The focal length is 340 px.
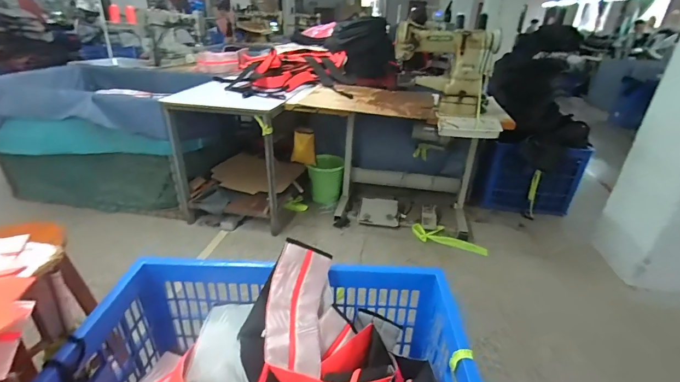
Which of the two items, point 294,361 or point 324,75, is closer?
point 294,361

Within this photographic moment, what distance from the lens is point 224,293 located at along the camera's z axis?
93.2 centimetres

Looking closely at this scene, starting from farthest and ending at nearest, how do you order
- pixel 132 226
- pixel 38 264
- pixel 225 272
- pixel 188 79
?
pixel 188 79, pixel 132 226, pixel 225 272, pixel 38 264

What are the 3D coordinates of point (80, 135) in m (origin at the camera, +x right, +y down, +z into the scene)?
(-1.275, -0.275, 1.732)

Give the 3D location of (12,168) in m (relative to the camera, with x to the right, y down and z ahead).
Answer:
(-1.737, -0.119, 1.880)

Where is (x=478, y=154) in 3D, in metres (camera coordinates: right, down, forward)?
(0.828, -0.218, 1.995)

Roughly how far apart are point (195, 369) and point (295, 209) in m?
1.387

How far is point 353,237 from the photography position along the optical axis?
1836 mm

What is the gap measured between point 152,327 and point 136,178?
1166mm

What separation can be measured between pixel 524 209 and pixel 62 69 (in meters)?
2.970

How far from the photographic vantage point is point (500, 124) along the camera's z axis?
5.036 feet

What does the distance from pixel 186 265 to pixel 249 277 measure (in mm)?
165

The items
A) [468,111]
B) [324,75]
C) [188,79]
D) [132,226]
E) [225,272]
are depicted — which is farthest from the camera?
[188,79]

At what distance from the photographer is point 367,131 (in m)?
2.039

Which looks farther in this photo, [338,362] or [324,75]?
[324,75]

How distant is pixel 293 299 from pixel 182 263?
1.088 feet

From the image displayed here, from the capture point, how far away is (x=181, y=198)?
185.6 cm

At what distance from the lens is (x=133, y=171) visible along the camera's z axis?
183.5cm

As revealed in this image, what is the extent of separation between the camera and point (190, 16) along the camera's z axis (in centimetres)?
242.1

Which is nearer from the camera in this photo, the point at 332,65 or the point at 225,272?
the point at 225,272

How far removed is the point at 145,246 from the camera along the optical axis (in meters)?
1.773

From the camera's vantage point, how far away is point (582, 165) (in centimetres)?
199.1

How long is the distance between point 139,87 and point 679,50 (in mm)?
3062
